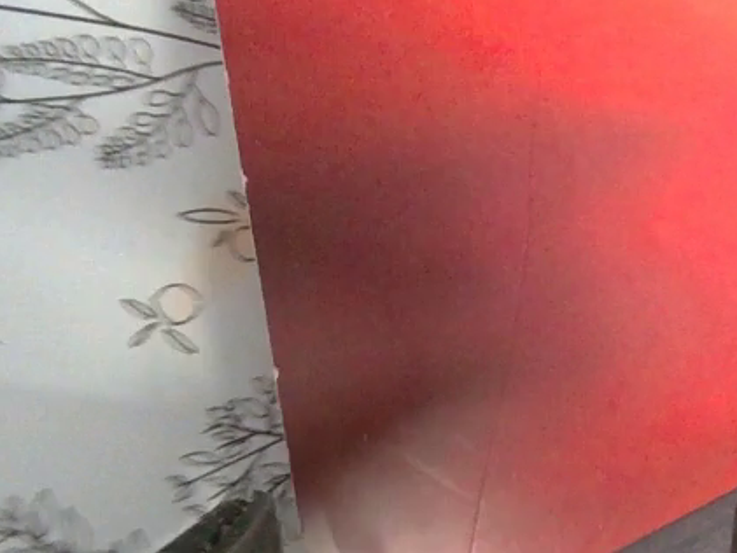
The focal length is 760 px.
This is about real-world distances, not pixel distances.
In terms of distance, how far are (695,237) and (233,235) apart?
0.09 m

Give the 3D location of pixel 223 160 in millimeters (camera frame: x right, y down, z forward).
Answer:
(-19, -16, 109)

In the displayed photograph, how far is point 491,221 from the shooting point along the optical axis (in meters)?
0.13

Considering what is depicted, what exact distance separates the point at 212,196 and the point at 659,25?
0.09 meters

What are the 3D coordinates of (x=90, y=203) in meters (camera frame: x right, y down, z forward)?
(-0.034, -0.009, 0.102)

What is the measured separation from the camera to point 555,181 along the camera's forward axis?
0.13m

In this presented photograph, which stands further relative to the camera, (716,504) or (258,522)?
(716,504)

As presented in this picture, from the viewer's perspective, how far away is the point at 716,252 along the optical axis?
151 millimetres

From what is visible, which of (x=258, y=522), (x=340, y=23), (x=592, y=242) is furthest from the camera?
(x=592, y=242)

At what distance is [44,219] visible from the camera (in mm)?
100

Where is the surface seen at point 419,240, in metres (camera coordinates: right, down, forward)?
(0.008, -0.006, 0.120)

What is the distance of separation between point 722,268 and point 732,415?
0.106ft

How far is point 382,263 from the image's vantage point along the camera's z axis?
11.8 centimetres

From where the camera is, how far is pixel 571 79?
0.434 feet

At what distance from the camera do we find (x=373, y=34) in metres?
0.12

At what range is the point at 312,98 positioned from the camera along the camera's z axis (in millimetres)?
112

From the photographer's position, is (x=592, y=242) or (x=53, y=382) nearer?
(x=53, y=382)

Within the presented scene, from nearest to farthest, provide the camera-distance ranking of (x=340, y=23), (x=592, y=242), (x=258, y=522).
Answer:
(x=258, y=522), (x=340, y=23), (x=592, y=242)

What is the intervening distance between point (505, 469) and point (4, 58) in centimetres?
9.4

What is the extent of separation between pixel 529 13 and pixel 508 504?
0.279 ft

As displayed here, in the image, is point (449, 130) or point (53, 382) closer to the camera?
point (53, 382)

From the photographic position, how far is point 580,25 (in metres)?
0.13

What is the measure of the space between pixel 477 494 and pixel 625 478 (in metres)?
0.03
